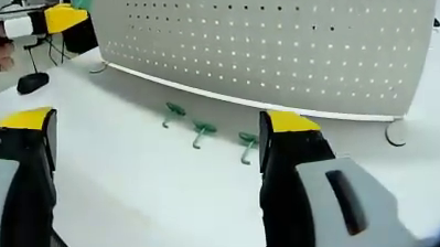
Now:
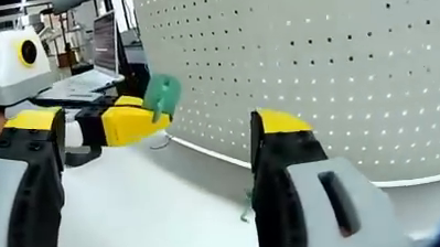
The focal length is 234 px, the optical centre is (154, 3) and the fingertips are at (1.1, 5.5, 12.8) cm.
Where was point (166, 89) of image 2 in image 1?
out of view
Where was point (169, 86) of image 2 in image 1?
out of view
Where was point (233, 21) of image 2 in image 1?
out of view
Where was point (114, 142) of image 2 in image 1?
[52, 29]
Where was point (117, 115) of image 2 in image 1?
[54, 10]
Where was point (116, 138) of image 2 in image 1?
[53, 25]
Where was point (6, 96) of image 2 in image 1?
out of view
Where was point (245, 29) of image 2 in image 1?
out of view
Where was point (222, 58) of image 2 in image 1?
out of view
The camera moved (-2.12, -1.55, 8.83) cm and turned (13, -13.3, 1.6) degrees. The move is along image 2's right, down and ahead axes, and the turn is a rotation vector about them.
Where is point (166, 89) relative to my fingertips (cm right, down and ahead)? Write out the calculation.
Same point in image 1: out of view, so can't triangulate
Depth by eye ≈ 16.0 cm
Right of the camera ≈ 0.9 cm
Down from the camera ≈ 6.2 cm
From the fingertips = (right, down, depth) − fingertips = (0.9, 6.2, 16.0) − (1.1, 5.5, 12.8) = (-0.2, 0.7, 3.2) cm
Would the fingertips close on that exact spot? no
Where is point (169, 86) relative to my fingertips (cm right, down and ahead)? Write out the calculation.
Same point in image 1: out of view, so can't triangulate
Depth by eye ≈ 16.2 cm
Right of the camera ≈ 1.1 cm
Down from the camera ≈ 6.1 cm
From the fingertips = (right, down, depth) − fingertips = (1.1, 6.1, 16.2) − (1.1, 5.5, 12.8) = (0.0, 0.6, 3.4) cm
Would the fingertips close on that exact spot? no
